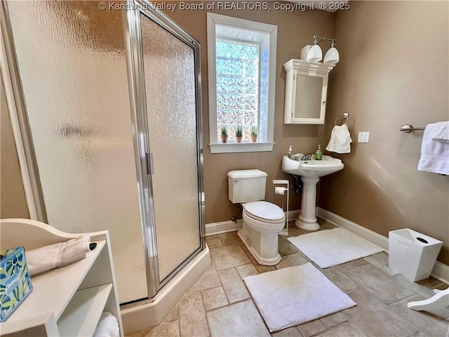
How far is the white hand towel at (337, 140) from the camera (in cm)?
206.8
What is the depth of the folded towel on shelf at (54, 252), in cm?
63.0
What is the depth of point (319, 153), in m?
2.29
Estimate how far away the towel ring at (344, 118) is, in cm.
212.7
